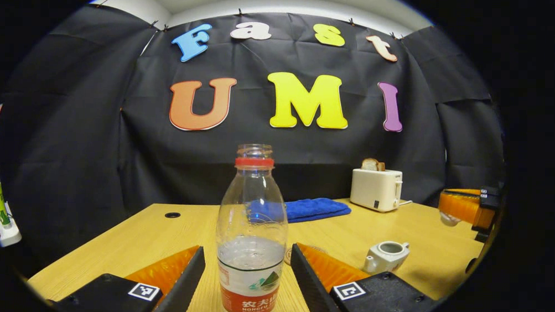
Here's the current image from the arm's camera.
> is the point at column 293, row 71 behind the table at column 164, row 233 depth-wise
Format: JSON
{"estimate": true}
> Of the point at column 251, row 156 and the point at column 382, row 115, which is a longer way from the camera? Format: JSON
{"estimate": "point at column 382, row 115"}
> Estimate how far from the lens the point at column 312, row 261 is. (in cm) Format: JSON
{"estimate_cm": 10.6}
> Quick sanity check: the point at column 320, row 69 more than 100 centimeters out from the camera? Format: JSON
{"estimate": false}
> I'd like the distance from the camera to the point at column 180, row 250. (in cm) Format: JSON
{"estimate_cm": 23.7}
> How far back from the lens is the point at column 281, row 211 in cm? Format: JSON
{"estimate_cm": 11.4}
